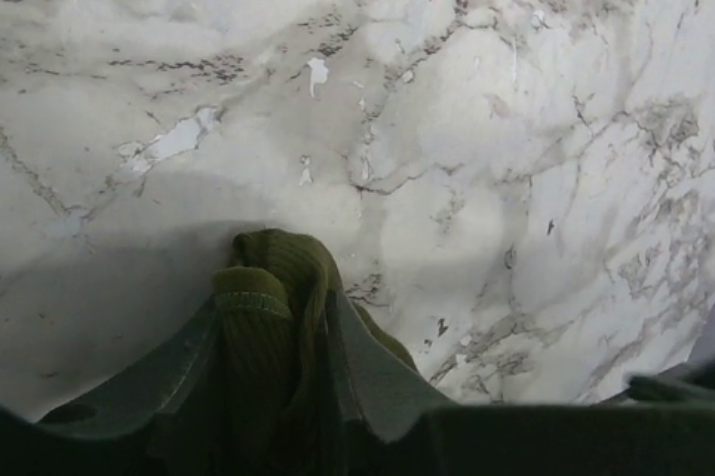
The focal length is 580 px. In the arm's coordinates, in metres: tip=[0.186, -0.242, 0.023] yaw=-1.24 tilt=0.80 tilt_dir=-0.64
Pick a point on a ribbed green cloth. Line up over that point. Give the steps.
Ribbed green cloth: pixel (279, 279)
Spot straight below the gripper: (248, 280)
Gap right in the image ≈ -0.005 m, after correcting for the viewing angle (in raw pixels, the point is right of the landing spot)
Gap up in the image ≈ 0.011 m
Image right, in the arm's axes = (cos(yaw), sin(yaw)) = (cos(-1.24), sin(-1.24)) = (0.325, -0.946)
Image up, in the arm's axes = (-sin(yaw), cos(yaw)) = (0.946, 0.325)
Move = gap right · image right + gap up · image up = -0.005 · (0.325, -0.946) + 0.011 · (0.946, 0.325) = (0.009, 0.008) m
Goal = tip + move = (0.186, -0.242) + (0.009, 0.008) = (0.195, -0.234) m
Length of the move = √(0.009² + 0.008²) = 0.012 m
Lined up before moving (within 0.02 m)? 0.012 < 0.02, so yes
